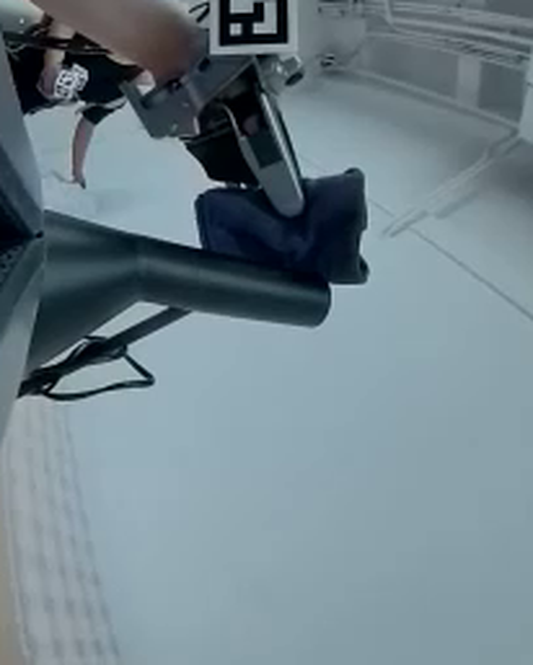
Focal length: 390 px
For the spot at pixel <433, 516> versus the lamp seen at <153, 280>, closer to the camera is the lamp seen at <153, 280>.
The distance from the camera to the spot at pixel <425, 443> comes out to 991mm.
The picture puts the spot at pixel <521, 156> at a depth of 1757mm.
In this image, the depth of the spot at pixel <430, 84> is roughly 2096mm.
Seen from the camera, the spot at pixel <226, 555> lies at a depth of 864mm.
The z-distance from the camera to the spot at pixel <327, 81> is 2685mm.
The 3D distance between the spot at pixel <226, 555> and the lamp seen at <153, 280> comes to 821mm.
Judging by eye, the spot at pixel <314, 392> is 1123mm from the camera.
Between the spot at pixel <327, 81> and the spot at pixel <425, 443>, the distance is 2829mm.
